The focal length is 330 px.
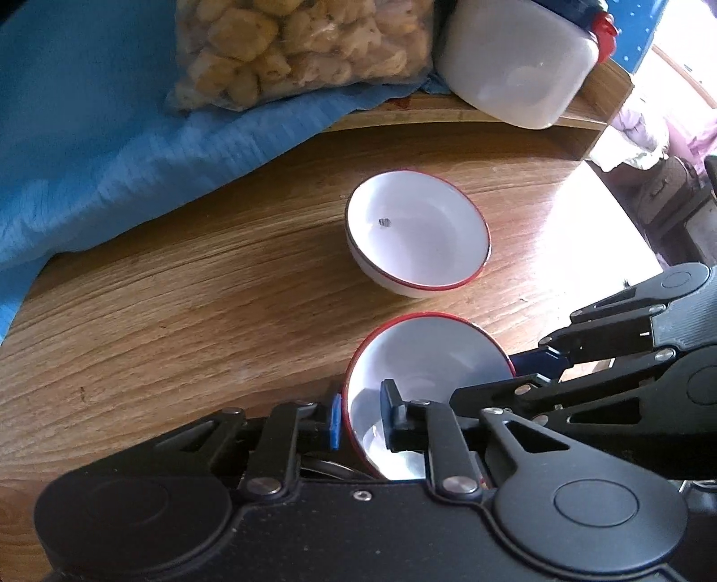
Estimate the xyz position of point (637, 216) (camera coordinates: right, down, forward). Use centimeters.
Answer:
(148.4, -48.5, 130.3)

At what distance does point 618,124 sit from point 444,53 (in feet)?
4.071

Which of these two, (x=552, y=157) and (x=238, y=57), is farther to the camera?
(x=552, y=157)

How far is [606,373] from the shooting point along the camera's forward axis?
0.098 metres

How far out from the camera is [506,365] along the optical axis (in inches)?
5.95

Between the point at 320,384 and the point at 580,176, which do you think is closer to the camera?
the point at 320,384

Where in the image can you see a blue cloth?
(89, 148)

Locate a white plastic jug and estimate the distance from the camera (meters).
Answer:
(516,62), 0.152 meters

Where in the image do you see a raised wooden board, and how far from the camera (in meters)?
(448, 118), 0.208 meters

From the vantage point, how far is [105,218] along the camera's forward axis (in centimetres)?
14.6

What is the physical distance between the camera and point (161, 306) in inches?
7.12

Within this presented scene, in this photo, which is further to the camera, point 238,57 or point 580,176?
point 580,176

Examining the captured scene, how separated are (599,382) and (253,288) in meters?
0.186

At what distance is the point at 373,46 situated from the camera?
0.470ft

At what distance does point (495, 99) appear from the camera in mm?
182

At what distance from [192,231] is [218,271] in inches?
1.61

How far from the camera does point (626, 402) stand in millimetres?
79

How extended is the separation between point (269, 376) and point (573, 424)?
14.9 centimetres

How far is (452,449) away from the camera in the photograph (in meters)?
0.073

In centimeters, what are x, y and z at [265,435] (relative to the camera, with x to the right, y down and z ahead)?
(-2.5, 3.4, 7.9)
